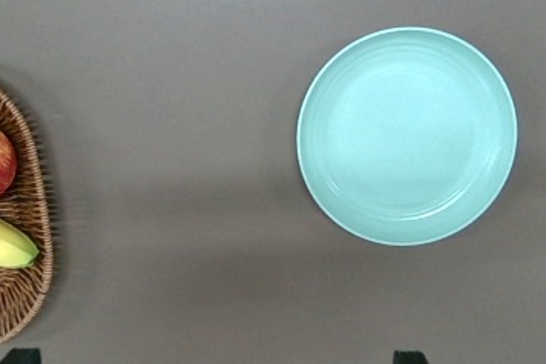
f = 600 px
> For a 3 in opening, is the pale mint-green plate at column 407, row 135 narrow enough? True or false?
false
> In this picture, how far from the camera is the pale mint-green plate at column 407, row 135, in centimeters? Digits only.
55
